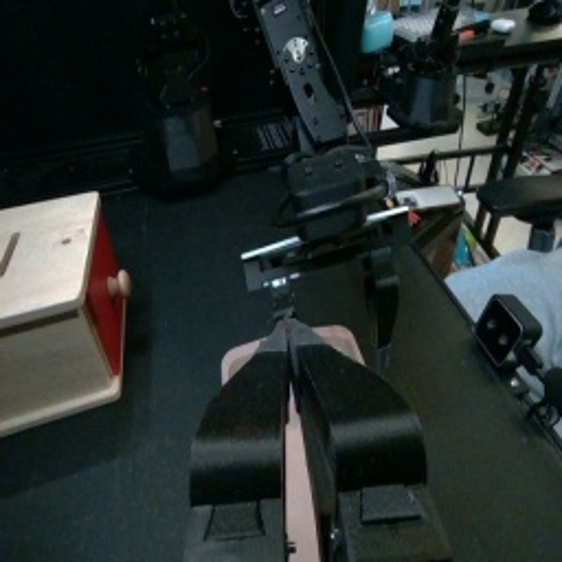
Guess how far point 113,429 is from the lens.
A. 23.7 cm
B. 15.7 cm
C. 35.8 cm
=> C
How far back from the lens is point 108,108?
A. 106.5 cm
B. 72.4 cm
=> B
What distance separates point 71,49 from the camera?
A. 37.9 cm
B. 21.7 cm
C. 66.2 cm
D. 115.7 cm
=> C
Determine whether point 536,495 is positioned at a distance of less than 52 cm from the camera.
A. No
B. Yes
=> B
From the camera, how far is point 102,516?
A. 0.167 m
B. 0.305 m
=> B
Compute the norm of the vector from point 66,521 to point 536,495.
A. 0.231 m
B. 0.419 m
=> B
